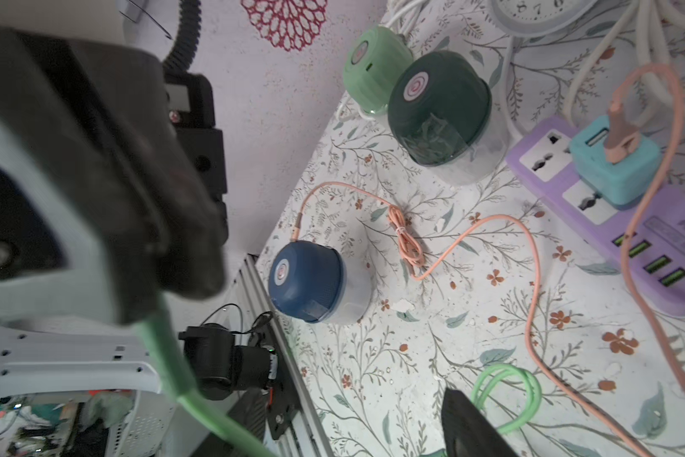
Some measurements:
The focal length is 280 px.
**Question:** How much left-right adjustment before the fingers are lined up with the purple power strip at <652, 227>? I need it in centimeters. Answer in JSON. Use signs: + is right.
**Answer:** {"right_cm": 18.5}

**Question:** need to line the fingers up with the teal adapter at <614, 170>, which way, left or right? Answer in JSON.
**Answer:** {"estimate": "right"}

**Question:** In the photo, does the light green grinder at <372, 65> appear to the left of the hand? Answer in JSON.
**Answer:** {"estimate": false}

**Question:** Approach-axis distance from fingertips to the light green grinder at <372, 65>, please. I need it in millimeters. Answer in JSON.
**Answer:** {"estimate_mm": 321}

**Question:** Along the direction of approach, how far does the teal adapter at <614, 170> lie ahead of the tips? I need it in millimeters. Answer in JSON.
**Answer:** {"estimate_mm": 101}

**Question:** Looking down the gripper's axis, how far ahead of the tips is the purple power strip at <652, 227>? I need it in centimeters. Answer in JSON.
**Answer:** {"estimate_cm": 10.1}

